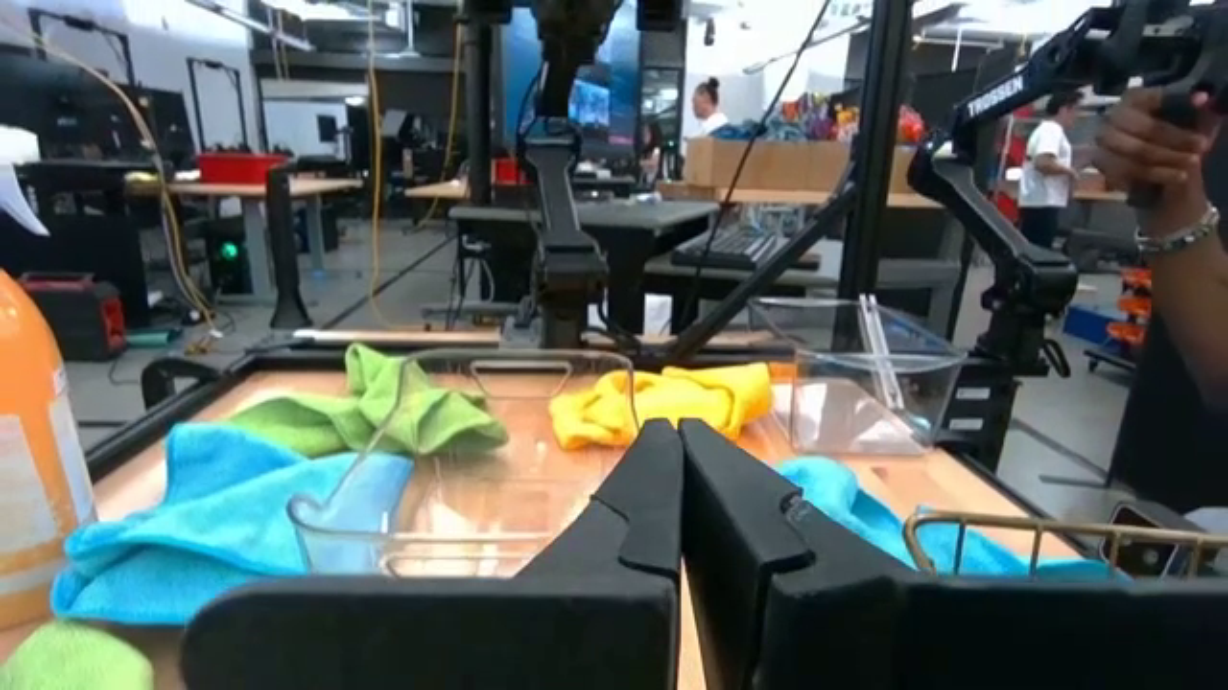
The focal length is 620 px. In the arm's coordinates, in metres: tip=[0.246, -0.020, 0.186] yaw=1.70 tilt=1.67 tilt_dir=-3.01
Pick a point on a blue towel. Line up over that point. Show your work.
Blue towel: pixel (160, 562)
Where the gripper would land: below the image
Error right in the image ≈ -0.250 m
Error up in the image ≈ 0.185 m
Image right, in the arm's axes = (cos(yaw), sin(yaw)) = (cos(1.70), sin(1.70)) = (-0.129, 0.992)
Image up, in the arm's axes = (-sin(yaw), cos(yaw)) = (-0.992, -0.129)
Move = error right × image right + error up × image up = -0.250 × (-0.129, 0.992) + 0.185 × (-0.992, -0.129) = (-0.151, -0.272) m
Goal = tip + move = (0.246, -0.020) + (-0.151, -0.272) = (0.095, -0.292) m
Length of the move = √((-0.151)² + (-0.272)²) = 0.311 m
Already lined up (within 0.02 m)? 0.311 ≥ 0.02, so no
